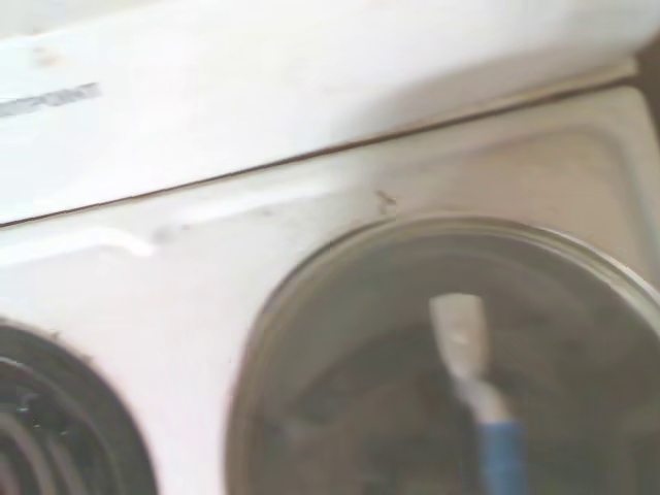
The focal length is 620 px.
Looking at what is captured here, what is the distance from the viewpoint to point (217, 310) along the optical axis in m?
0.333

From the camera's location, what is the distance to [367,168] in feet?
1.069

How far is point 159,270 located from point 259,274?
5.5cm

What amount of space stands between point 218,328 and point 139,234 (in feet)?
0.221

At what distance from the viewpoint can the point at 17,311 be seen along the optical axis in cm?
33.7

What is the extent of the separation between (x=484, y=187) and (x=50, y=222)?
23.3cm

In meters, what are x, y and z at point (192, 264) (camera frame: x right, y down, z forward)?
(-0.079, 0.007, 0.336)

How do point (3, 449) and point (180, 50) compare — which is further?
point (3, 449)

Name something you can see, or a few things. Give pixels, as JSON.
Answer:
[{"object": "lid", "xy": [443, 352]}]

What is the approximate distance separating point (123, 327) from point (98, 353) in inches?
0.74

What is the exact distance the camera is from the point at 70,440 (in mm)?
329

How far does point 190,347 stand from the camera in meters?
0.332

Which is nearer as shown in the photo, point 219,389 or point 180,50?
point 180,50

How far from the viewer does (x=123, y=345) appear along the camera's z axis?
334mm

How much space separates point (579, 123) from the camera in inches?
12.40

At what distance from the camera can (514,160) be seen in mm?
316

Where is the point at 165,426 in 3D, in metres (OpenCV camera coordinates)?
(-0.091, 0.093, 0.328)

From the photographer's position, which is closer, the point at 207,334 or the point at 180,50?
the point at 180,50
